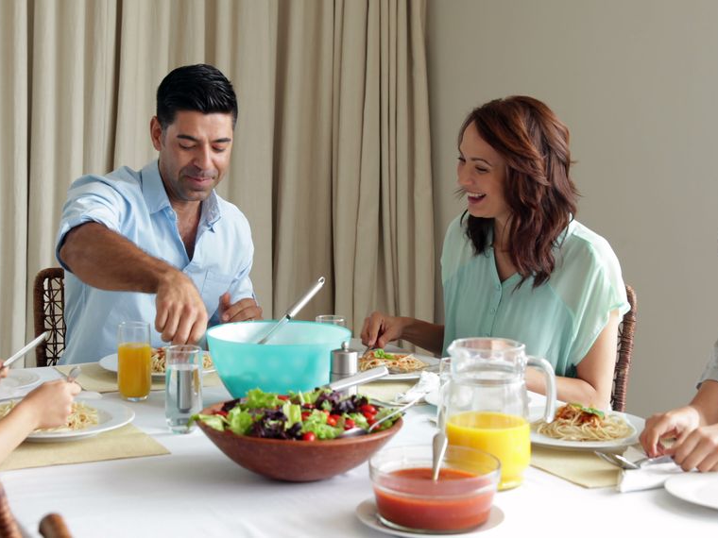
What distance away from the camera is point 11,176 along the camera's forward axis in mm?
3128

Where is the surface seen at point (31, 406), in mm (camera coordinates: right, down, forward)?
(-491, 206, 1399)

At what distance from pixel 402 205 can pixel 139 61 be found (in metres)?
1.24

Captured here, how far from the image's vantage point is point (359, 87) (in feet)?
12.8

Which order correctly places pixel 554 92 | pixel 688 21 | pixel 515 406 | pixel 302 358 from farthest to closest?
pixel 554 92 → pixel 688 21 → pixel 302 358 → pixel 515 406

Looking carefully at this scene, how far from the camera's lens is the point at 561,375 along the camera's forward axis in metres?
2.22

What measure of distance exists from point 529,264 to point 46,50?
1874 mm

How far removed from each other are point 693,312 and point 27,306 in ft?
7.37

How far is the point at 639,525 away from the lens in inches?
46.1

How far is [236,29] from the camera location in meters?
3.66

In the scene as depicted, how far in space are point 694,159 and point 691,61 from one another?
289 millimetres

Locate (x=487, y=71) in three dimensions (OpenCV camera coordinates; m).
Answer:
(0.50, -0.76, 3.70)

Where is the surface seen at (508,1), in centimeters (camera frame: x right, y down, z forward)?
(56, -100, 358)

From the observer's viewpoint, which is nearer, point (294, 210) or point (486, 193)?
point (486, 193)

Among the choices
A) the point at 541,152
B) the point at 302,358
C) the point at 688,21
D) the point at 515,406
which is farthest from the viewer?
the point at 688,21

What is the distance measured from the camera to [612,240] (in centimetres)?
317

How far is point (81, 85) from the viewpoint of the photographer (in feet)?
10.6

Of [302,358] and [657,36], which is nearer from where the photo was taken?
[302,358]

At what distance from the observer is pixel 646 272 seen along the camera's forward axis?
3.04 metres

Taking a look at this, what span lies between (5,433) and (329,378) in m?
0.61

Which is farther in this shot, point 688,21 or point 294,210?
point 294,210

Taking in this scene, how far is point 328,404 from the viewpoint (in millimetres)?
1334

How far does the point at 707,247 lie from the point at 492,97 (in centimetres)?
113
